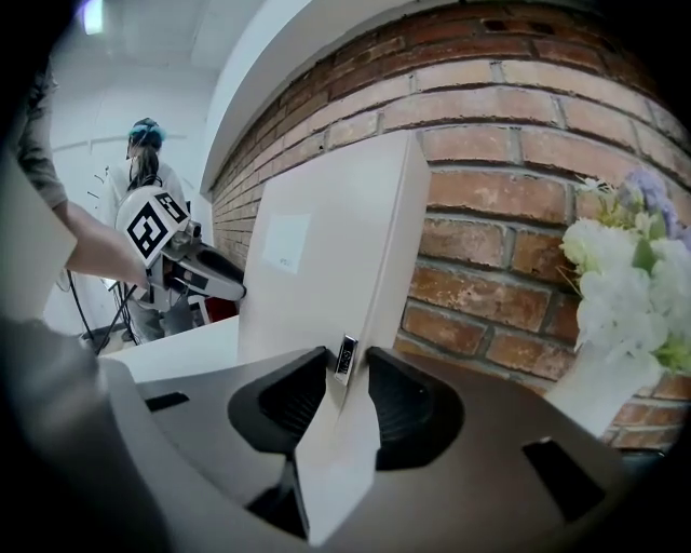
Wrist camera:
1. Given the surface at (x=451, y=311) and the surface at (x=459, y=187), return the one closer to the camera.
the surface at (x=459, y=187)
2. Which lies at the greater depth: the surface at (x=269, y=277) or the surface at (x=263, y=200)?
the surface at (x=263, y=200)
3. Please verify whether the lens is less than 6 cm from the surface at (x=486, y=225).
no
